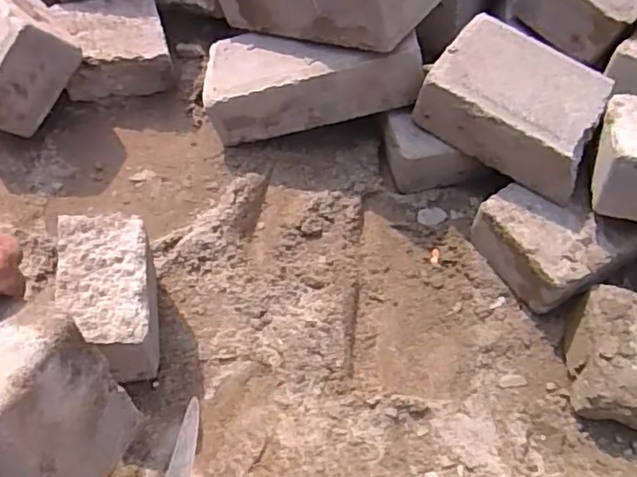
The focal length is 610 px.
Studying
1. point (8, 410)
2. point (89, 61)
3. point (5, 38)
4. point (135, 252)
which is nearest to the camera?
point (8, 410)

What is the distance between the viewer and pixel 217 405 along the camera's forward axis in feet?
1.653

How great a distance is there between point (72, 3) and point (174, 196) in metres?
0.225

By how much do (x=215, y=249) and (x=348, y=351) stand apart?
0.154 metres

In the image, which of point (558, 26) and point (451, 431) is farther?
point (558, 26)

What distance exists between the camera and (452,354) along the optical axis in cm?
53.6

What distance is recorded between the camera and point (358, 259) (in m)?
0.588

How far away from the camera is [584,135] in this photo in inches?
20.41

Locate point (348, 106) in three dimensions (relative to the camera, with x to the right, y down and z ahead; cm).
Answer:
(2.9, -12.7, 59.0)

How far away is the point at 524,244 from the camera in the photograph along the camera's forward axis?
1.746 ft

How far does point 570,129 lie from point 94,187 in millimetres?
440

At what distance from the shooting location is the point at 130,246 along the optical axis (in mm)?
463

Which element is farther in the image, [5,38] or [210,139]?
[210,139]

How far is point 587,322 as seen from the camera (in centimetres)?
51.5

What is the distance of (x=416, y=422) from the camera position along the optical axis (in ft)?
1.671

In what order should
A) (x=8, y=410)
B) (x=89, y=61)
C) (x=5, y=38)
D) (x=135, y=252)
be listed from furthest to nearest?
1. (x=89, y=61)
2. (x=5, y=38)
3. (x=135, y=252)
4. (x=8, y=410)

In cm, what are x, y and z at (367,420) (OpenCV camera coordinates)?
(4.1, 15.0, 50.2)

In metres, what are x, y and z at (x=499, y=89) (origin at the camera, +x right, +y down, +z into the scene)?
(0.157, -0.129, 0.533)

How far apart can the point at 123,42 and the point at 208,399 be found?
35.7cm

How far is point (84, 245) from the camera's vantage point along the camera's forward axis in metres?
0.459

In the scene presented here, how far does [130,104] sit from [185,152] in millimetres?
82

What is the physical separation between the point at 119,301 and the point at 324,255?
20.5 cm
